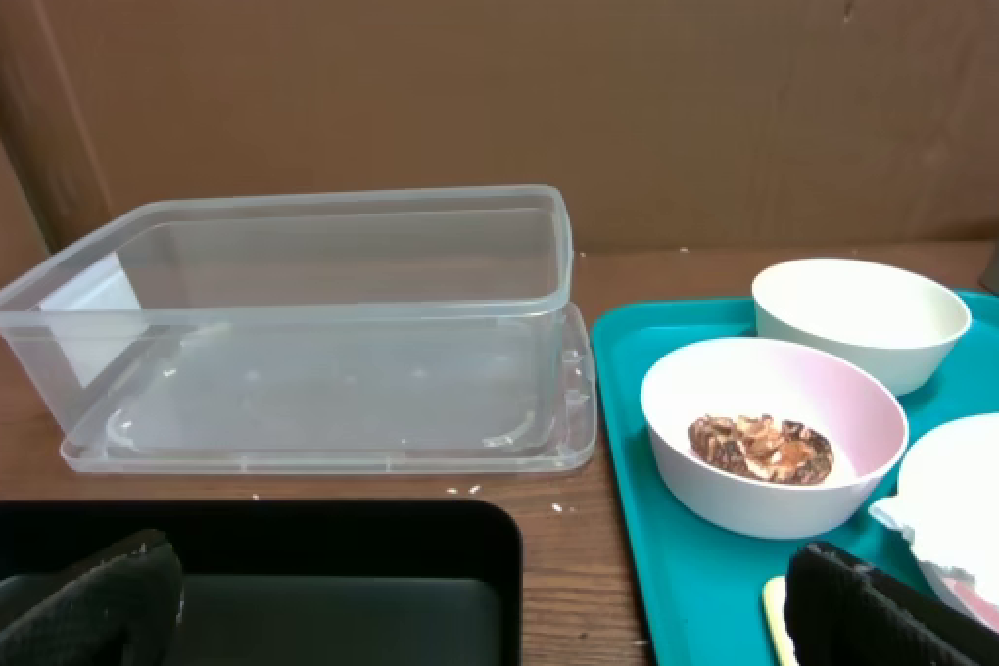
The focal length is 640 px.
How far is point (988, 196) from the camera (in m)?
0.56
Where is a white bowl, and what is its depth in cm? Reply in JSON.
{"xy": [864, 310], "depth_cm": 42.1}
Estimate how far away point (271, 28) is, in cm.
54.0
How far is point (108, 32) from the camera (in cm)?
55.5
